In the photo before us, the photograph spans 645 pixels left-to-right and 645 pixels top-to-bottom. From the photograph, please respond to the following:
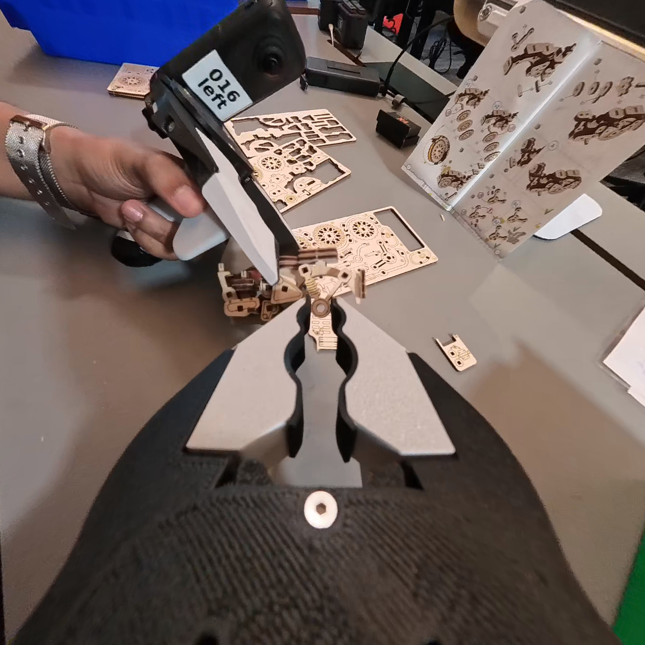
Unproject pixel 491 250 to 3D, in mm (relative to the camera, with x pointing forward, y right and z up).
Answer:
(307, 192, 81)

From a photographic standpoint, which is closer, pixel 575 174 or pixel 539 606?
pixel 539 606

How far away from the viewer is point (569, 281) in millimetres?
304

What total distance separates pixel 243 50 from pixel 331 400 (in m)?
0.242

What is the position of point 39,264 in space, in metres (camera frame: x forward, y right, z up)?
(0.220, -0.230, 0.047)

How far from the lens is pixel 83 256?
0.755 ft

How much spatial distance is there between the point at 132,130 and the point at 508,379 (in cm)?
48.8

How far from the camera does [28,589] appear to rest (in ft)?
0.431

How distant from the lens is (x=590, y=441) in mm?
211

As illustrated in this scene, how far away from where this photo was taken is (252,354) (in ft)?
0.304

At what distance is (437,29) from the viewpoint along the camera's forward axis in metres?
1.961

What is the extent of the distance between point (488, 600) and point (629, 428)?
29.3 cm

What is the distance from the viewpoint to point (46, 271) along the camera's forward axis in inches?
8.56

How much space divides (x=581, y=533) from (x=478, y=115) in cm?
37.3

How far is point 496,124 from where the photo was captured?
278mm

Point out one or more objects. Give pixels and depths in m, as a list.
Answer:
- instruction sheet (523,139): 0.271 m

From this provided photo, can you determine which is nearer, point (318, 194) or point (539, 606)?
point (539, 606)

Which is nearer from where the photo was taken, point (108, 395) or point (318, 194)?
point (108, 395)
